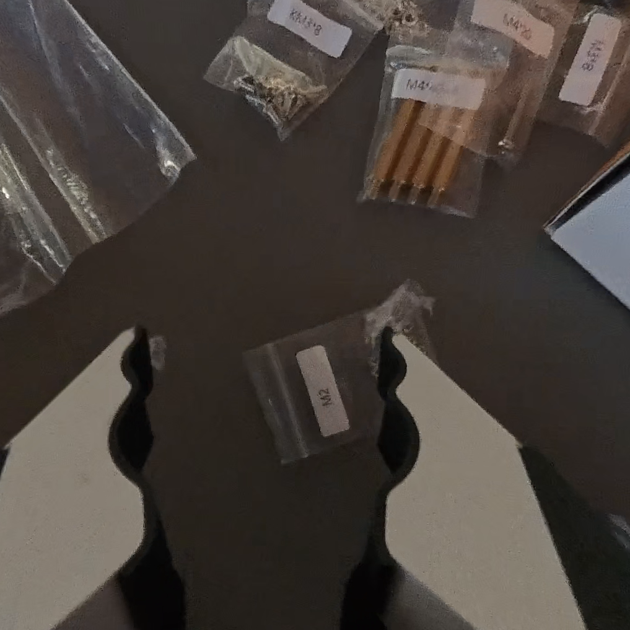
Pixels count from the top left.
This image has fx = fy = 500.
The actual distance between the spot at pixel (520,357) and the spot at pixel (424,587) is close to 12.1 cm.
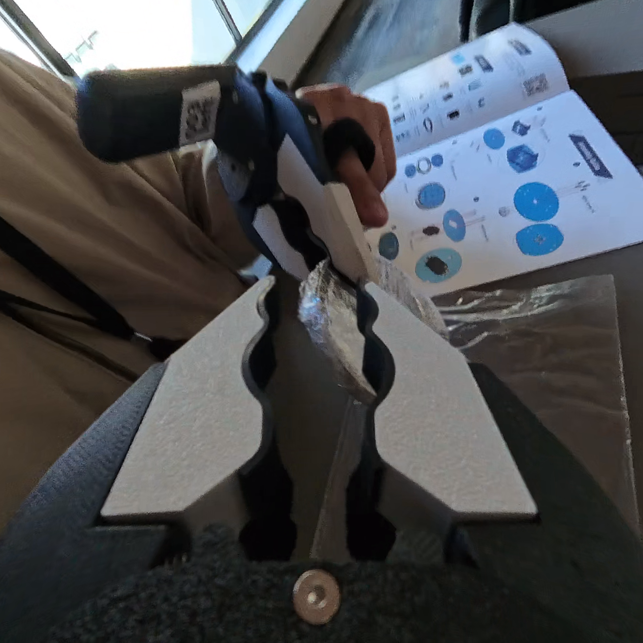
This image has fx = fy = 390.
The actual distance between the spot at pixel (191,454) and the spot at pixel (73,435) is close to 25.5 cm.
